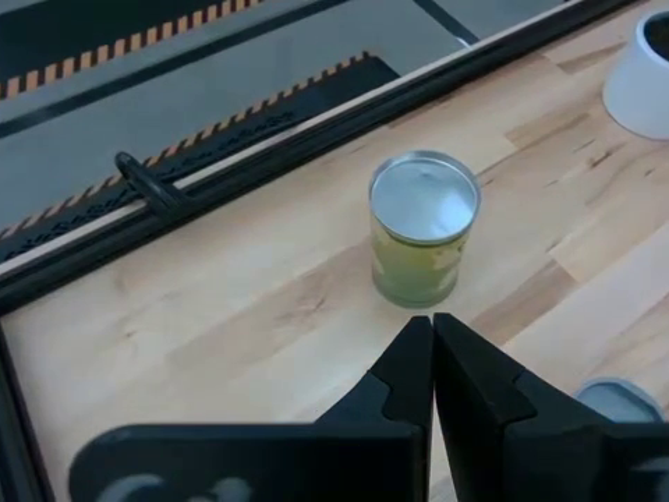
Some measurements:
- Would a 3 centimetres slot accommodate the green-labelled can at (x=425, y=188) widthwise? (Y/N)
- N
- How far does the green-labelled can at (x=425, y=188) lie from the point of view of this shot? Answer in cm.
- 28 centimetres
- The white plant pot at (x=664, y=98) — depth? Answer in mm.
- 397 millimetres
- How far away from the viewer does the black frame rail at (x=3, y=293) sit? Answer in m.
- 0.32 metres
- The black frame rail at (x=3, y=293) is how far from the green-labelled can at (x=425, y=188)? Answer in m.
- 0.31 metres
